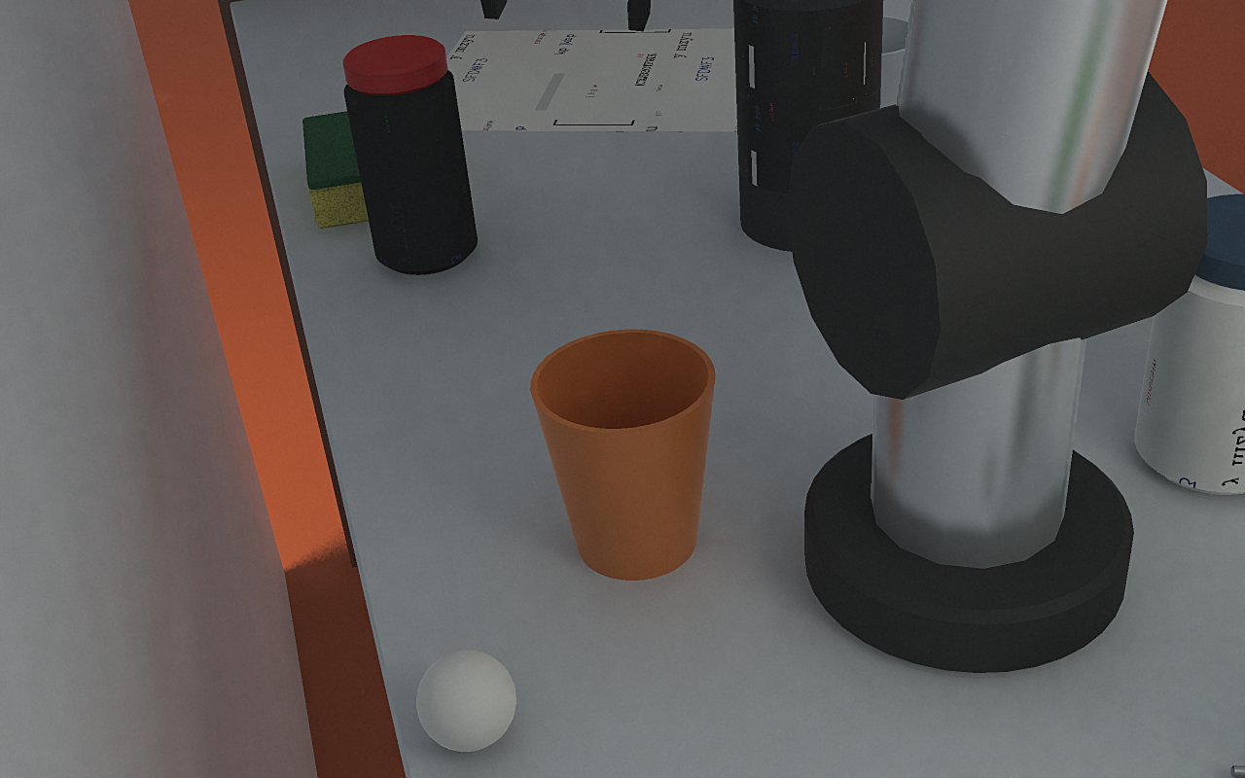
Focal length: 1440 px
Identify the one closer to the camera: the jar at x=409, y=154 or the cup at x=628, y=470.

cup

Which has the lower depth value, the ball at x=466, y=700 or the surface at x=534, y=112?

ball at x=466, y=700

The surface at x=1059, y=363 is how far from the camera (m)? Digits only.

0.548

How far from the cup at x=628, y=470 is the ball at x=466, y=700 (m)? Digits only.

0.119

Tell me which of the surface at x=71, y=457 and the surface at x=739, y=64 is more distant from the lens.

surface at x=739, y=64

